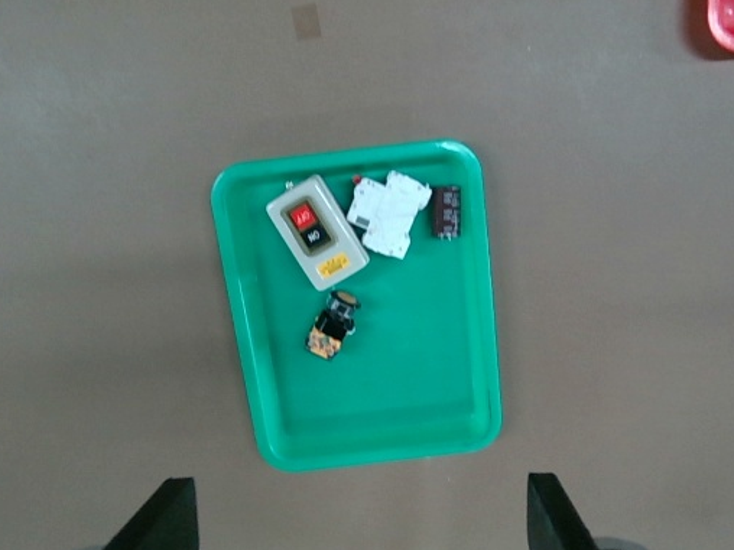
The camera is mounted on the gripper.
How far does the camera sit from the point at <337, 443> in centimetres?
62.2 cm

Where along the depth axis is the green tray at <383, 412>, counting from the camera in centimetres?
62.3 cm

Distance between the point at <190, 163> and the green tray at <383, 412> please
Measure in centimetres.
33.2 cm

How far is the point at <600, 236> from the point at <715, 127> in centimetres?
15.6 cm

